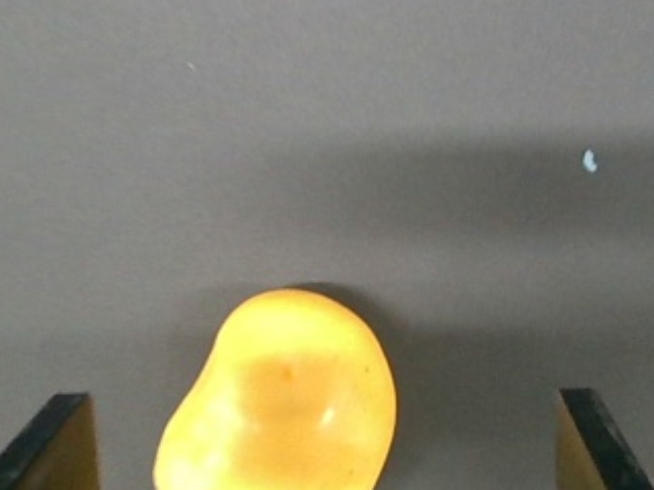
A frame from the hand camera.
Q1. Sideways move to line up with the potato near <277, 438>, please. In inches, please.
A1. left 0.7

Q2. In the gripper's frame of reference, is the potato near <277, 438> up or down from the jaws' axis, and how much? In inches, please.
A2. down 1.0

